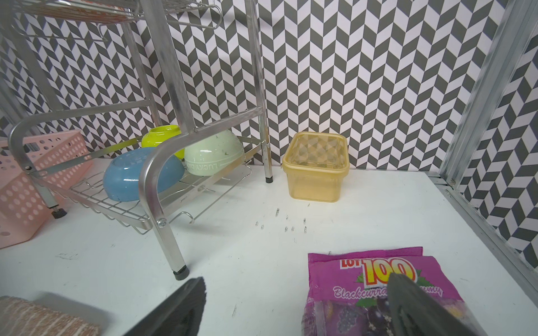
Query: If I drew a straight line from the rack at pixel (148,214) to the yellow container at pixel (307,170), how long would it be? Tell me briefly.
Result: Straight line: 21.7 centimeters.
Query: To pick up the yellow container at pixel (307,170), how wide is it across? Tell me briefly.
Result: Close to 10.7 centimeters.
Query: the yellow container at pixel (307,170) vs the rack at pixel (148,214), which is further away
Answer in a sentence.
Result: The yellow container sits farther back.
